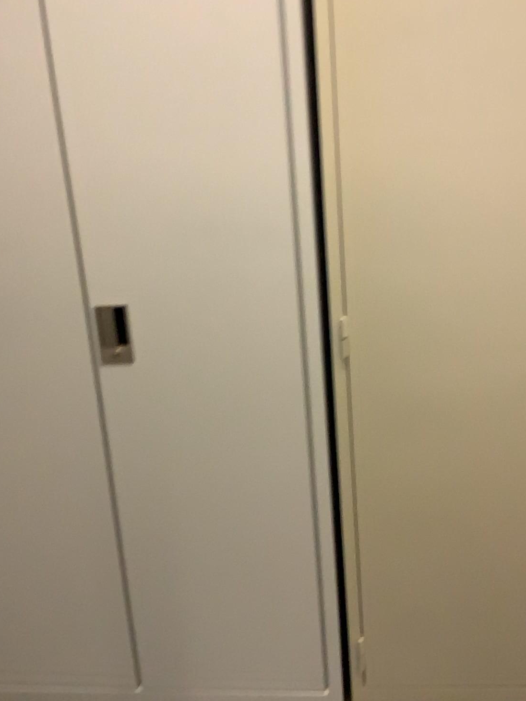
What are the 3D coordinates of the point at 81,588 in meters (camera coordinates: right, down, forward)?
(-0.44, 0.58, 1.90)

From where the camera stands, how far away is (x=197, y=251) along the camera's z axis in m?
1.59

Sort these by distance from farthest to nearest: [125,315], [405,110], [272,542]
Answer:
[272,542], [125,315], [405,110]

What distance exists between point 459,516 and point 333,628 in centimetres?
41

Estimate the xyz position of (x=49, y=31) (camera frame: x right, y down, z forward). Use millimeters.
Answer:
(-418, -623, 1480)

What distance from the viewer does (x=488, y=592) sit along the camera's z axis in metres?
1.81

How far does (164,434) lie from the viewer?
5.69 ft

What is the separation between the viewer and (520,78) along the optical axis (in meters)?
1.44

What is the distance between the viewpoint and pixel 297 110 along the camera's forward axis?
1.49m

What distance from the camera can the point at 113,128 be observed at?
153 centimetres

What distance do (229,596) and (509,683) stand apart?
701mm

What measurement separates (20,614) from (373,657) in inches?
34.2

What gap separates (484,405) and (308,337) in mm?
410

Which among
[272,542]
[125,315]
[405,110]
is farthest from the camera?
[272,542]

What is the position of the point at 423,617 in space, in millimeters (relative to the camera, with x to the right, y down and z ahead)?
(379, 630, 1844)

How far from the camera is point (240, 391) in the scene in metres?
1.68

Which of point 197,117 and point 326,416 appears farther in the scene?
point 326,416

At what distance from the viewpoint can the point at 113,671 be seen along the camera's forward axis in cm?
195

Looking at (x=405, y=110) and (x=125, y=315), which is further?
(x=125, y=315)

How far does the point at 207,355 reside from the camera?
1.66 metres

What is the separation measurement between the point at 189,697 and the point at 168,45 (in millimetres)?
1507

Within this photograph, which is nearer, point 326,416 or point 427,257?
point 427,257

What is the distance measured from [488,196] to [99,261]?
0.81 meters
